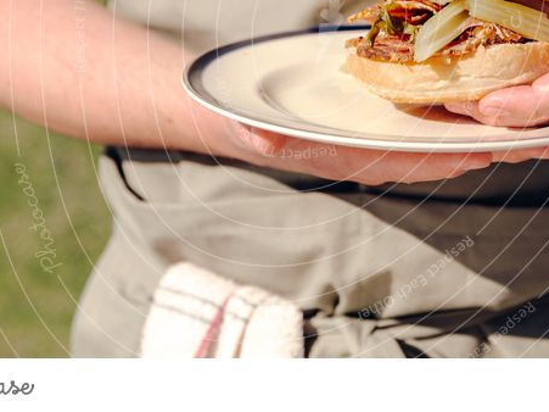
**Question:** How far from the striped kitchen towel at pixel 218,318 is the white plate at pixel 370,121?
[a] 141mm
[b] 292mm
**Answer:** a

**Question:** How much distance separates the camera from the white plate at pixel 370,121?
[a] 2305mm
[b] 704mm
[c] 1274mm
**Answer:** b

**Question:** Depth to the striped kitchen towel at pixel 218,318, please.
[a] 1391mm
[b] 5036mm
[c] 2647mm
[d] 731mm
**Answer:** d

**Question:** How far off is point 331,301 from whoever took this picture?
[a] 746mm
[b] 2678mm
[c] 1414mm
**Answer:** a

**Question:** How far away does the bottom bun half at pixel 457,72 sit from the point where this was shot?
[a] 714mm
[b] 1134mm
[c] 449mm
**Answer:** a

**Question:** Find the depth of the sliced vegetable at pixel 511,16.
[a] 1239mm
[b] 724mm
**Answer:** b

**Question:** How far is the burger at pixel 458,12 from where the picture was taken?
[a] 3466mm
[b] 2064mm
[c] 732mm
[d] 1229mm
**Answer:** c

